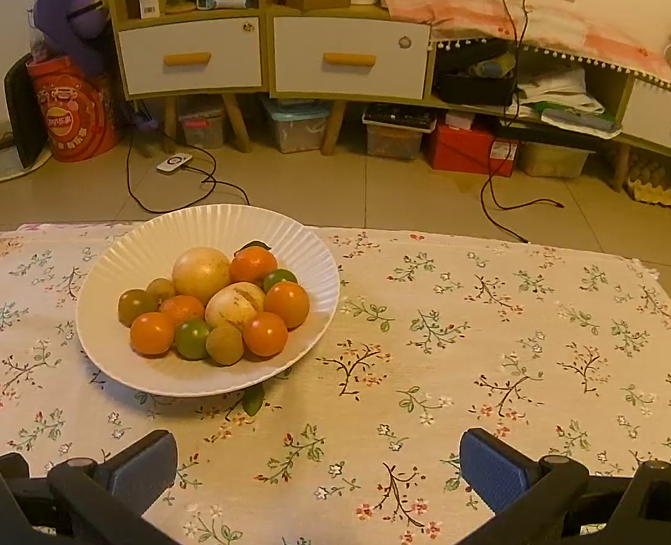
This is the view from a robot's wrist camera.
The distance from the camera to the floral tablecloth at <478, 340> is thirty-six centimetres.
The range from the camera to the surface at <41, 325> is thirty-five centimetres.
In camera coordinates, the white ribbed plate at <117, 278> has a depth of thirty-six centimetres.
The surface at <422, 501> lies at roughly twenty-six centimetres from the camera.
